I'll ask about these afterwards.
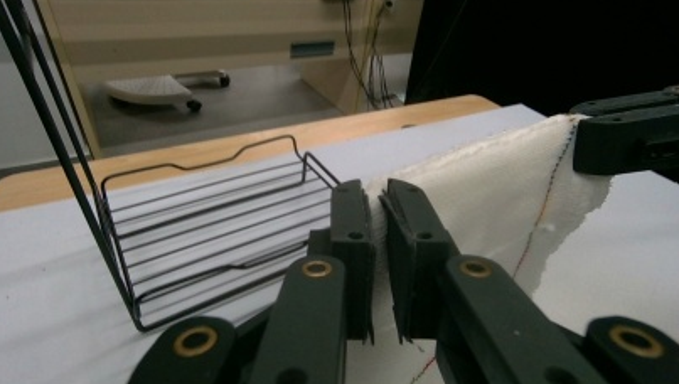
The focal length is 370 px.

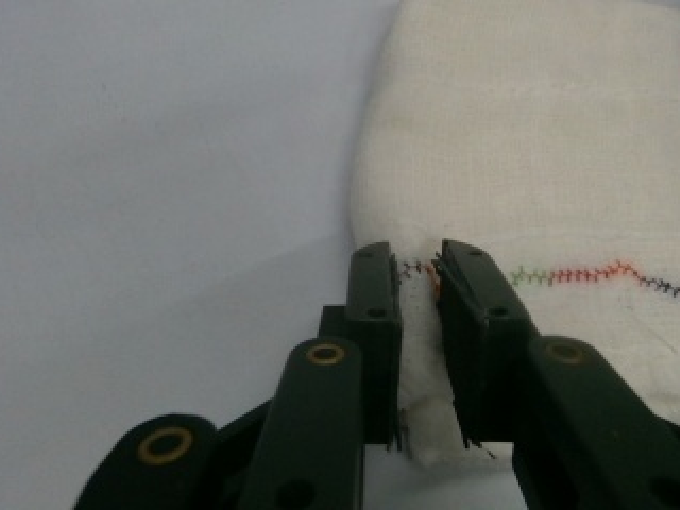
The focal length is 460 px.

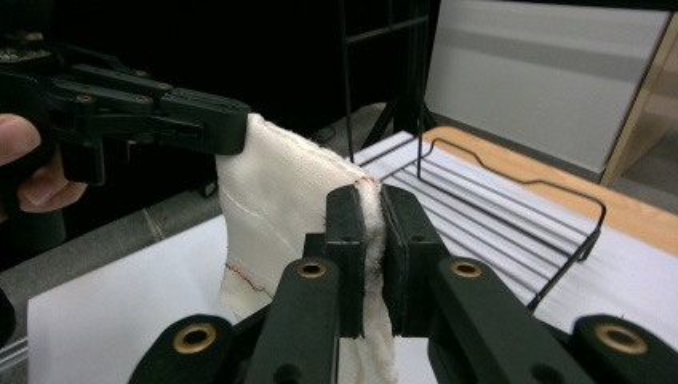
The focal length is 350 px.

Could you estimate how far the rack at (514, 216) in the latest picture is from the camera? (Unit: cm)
37.5cm.
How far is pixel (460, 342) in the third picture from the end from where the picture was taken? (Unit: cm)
7.0cm.
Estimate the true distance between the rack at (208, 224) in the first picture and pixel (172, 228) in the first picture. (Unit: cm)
3.2cm.
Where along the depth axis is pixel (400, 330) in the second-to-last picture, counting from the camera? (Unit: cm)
7.2cm.
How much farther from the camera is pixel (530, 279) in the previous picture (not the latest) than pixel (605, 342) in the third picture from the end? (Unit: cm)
4.5cm.
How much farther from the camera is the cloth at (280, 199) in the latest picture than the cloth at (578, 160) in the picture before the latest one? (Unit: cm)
5.0cm.
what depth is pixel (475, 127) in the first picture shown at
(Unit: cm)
60.1cm.
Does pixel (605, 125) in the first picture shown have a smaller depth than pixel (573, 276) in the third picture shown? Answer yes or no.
Yes.
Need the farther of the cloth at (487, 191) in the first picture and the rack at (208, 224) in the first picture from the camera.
The rack.
